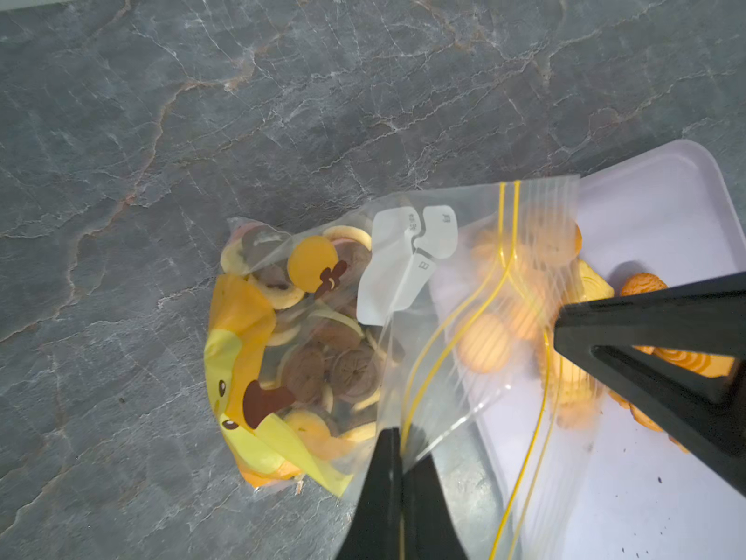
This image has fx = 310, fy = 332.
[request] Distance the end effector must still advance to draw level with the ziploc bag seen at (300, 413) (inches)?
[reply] Roughly 1.6 inches ahead of the tips.
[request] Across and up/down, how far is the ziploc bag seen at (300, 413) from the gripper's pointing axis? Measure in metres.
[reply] Move 0.047 metres left and 0.034 metres down.
